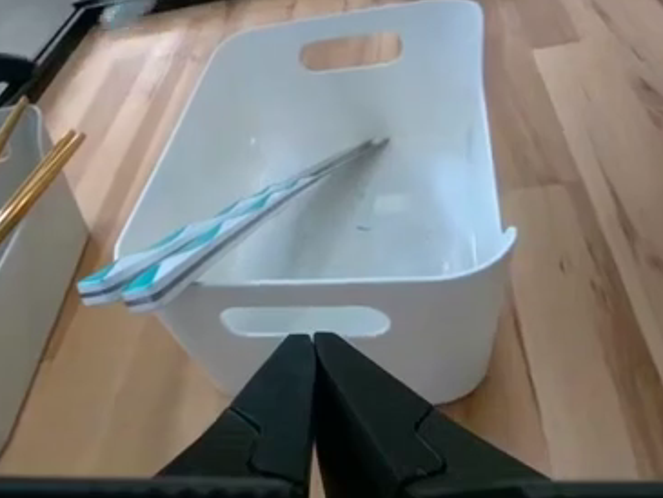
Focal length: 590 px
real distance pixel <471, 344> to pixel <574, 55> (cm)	28
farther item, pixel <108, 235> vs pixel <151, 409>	pixel <108, 235>
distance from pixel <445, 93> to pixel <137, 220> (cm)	18
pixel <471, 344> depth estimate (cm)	21
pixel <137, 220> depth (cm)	23
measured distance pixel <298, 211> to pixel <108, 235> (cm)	12
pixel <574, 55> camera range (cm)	40
